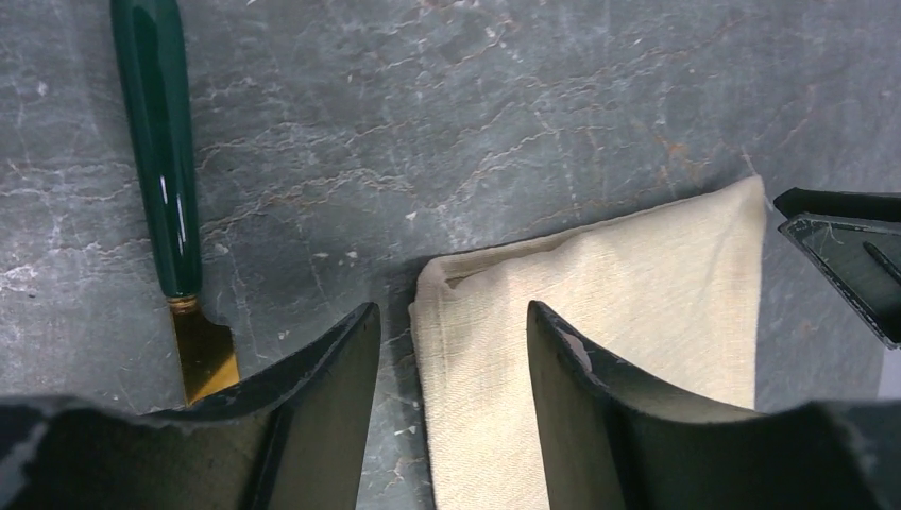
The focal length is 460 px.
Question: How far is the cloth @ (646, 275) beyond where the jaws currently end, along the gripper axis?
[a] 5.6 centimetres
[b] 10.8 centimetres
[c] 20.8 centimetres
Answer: a

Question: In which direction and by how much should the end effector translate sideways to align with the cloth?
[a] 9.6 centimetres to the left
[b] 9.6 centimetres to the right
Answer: b

